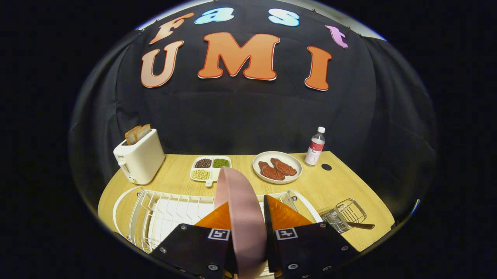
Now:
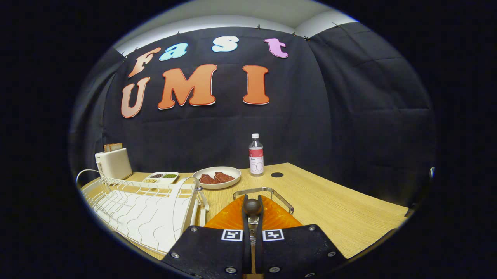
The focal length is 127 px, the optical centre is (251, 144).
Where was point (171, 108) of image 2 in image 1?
[217, 77]
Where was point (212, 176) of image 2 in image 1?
[272, 165]
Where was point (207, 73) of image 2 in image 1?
[267, 43]
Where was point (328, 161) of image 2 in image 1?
[356, 154]
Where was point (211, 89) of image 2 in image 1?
[272, 63]
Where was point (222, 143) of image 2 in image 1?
[276, 125]
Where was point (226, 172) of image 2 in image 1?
[284, 160]
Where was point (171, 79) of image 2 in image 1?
[217, 43]
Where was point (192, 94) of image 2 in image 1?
[247, 65]
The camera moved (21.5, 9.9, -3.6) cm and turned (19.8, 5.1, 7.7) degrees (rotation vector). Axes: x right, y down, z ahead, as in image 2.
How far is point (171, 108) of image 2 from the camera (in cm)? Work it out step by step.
Match in image 1: (217, 77)
Lens distortion: too large to triangulate
Depth by eye: about 56.4 cm
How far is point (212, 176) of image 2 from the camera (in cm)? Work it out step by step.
Match in image 1: (272, 165)
Lens distortion: too large to triangulate
Depth by eye: about 49.1 cm
